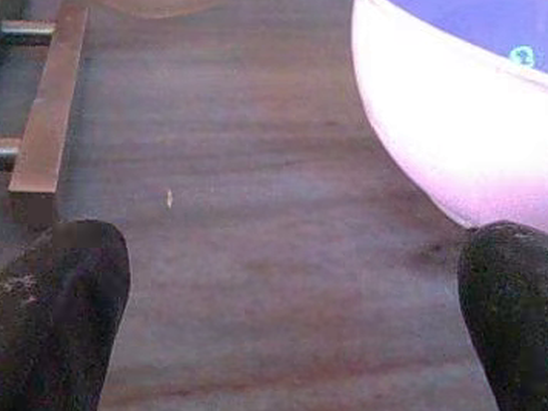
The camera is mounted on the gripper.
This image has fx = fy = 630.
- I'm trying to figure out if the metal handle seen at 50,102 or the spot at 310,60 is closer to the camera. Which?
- The metal handle seen at 50,102, it seems.
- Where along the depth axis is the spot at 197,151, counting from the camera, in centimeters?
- It's 20.4 cm away.
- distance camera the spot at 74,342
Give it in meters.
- Somewhere near 0.075 m.
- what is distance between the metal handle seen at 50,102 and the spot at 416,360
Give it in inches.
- That's roughly 5.1 in.
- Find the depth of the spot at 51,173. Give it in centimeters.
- Approximately 15.9 cm.
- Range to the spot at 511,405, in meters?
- Maybe 0.082 m.
